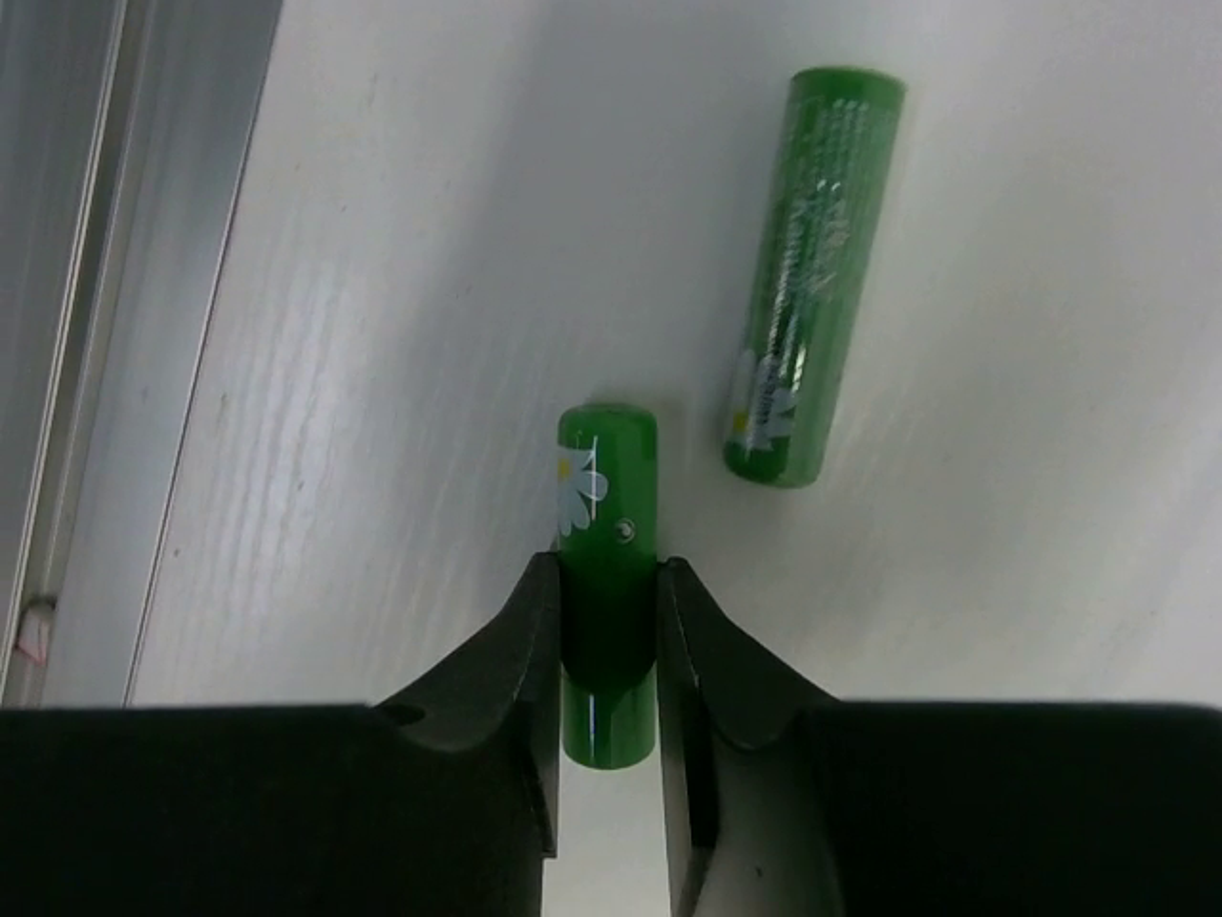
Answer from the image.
If I put my fingers on the right side of the glossy green cylindrical tube at column 608, row 574, from the camera's view, are they between the glossy green cylindrical tube at column 608, row 574 and the loose green tube at column 812, row 277?
Yes.
If the loose green tube at column 812, row 277 stays put and the glossy green cylindrical tube at column 608, row 574 is nudged sideways toward it, is the glossy green cylindrical tube at column 608, row 574 nudged left or right?
Right.
